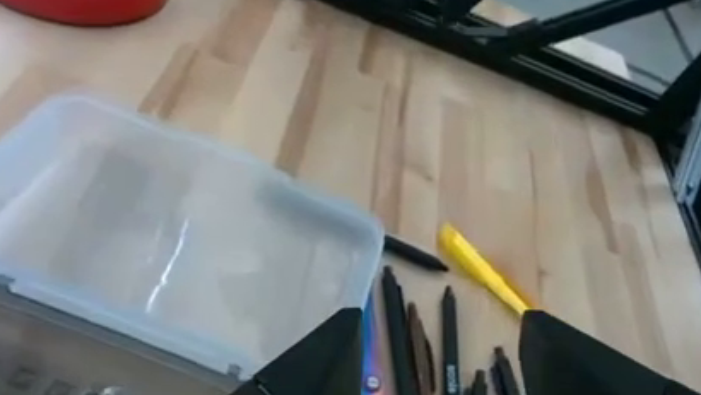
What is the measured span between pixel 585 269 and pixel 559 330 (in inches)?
15.43

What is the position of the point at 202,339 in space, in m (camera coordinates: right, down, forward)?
(-0.080, 0.077, 0.301)

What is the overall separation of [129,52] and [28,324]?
0.24m

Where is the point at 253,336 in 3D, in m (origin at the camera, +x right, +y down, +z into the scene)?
(-0.055, 0.080, 0.317)

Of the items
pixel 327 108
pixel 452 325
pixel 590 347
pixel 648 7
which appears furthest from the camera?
pixel 648 7

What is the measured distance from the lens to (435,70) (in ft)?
1.88

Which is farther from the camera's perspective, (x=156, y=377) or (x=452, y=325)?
(x=452, y=325)

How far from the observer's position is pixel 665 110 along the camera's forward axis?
620 mm

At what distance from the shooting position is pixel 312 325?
1.091 feet

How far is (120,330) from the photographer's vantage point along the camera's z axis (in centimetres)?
29.3

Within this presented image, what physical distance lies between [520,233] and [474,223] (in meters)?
0.04

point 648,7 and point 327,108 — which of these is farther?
point 648,7

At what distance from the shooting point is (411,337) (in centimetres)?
34.4

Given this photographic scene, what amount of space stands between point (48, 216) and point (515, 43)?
476 millimetres

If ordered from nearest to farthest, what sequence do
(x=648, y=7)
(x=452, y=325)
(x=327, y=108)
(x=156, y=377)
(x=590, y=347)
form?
(x=590, y=347) < (x=156, y=377) < (x=452, y=325) < (x=327, y=108) < (x=648, y=7)

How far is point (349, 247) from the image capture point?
15.11 inches

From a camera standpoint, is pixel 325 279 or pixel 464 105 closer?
pixel 325 279

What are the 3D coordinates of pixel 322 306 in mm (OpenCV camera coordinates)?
(-17, 69, 344)

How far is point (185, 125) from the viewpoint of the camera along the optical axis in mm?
411

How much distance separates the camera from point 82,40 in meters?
0.44

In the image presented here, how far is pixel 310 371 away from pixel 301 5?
0.54 metres

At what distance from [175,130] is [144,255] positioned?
0.358ft

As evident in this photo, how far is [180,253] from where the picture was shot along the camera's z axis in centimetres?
33.8
